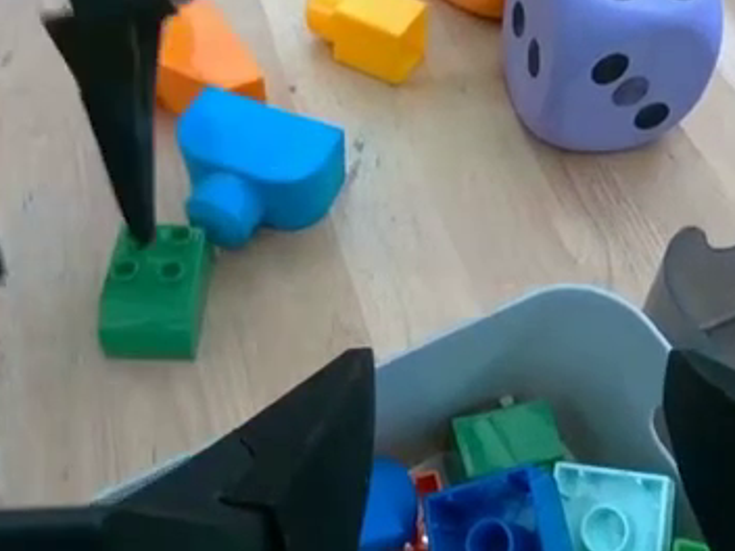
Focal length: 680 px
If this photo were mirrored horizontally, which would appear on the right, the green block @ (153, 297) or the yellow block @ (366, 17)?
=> the green block
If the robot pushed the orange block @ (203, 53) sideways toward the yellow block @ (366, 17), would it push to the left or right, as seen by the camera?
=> right
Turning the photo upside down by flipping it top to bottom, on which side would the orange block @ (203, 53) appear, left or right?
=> left
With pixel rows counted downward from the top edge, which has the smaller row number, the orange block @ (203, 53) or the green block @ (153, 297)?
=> the orange block
